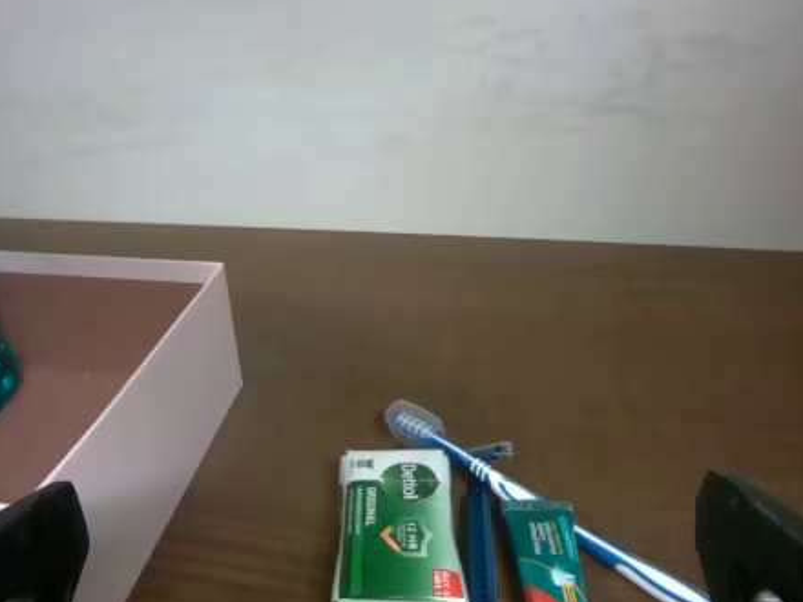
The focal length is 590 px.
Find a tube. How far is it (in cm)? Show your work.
Location: (542, 564)
Endpoints: (519, 568), (578, 558)
Size in the image = √((578 - 519)² + (568 - 558)²) = 60 px
True size ≈ 2.7 cm
Distance from the camera = focal length · true size / size in the image = 590 · 2.7 / 60 = 26.6 cm
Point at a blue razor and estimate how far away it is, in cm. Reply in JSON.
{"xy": [480, 517], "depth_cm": 28.8}
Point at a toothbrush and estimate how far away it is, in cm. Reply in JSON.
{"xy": [522, 491], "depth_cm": 29.8}
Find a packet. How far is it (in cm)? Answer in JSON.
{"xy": [402, 537], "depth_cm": 25.6}
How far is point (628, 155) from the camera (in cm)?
56.5
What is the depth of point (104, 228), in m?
0.661
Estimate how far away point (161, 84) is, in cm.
59.3
